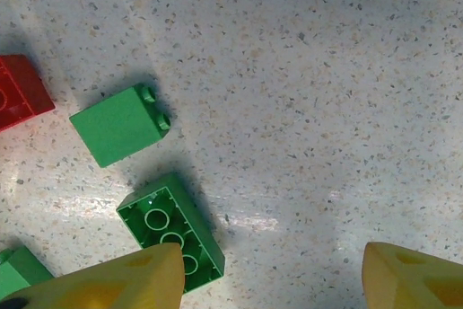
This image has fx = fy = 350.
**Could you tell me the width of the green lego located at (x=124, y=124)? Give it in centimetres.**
4.1 centimetres

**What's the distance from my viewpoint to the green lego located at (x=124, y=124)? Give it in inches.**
7.1 inches

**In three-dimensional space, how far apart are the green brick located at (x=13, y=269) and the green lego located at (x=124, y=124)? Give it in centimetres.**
11.1 centimetres

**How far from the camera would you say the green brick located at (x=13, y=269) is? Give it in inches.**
7.9 inches

